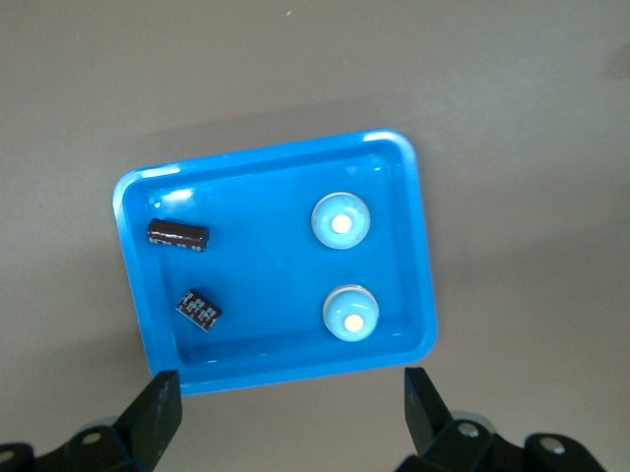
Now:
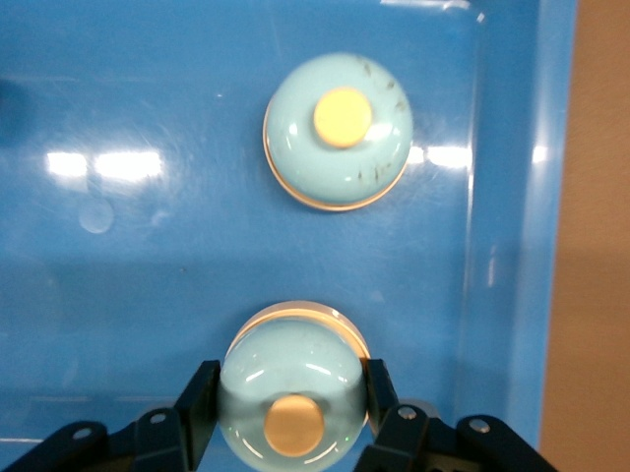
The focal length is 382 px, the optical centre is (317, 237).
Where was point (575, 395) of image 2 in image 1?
[455, 302]
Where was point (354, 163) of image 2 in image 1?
[349, 235]
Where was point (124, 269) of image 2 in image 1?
[268, 283]
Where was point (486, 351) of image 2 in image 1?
[410, 290]
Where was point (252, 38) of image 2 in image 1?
[301, 187]
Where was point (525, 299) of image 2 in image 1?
[418, 270]
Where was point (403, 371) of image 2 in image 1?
[382, 303]
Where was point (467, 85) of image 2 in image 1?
[388, 188]
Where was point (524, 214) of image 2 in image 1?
[412, 240]
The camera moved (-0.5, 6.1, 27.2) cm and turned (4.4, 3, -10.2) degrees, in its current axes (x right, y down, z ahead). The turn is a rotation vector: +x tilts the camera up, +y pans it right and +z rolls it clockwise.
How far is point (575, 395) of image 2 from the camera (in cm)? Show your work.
Same point in image 1: (455, 302)
Lens distortion: small
Corrected for the turn = (455, 302) rotated by (-4.4, -3, 10.2) degrees = (419, 353)
Parallax in x = 419 − 575 = -156 px
Pixels from centre = 419 − 317 = 102 px
Depth = (focal length × move right − pixels from centre × move ahead) ÷ parallax = (382 × (-0.5) − 102 × 27.2) ÷ (-156) = (-191 − 2774.4) ÷ (-156) = -2965.4 ÷ (-156) = 19.0 cm
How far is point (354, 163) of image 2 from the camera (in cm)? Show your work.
Same point in image 1: (349, 235)
Lens distortion: small
Corrected for the turn = (349, 235) rotated by (-4.4, -3, 10.2) degrees = (326, 268)
Parallax in y = 268 − 163 = 105 px
Pixels from centre = 268 − 237 = 31 px
Depth = (focal length × move down − pixels from centre × move ahead) ÷ parallax = (382 × 6.1 − 31 × 27.2) ÷ 105 = (2330.2 − 843.2) ÷ 105 = 1487 ÷ 105 = 14.2 cm
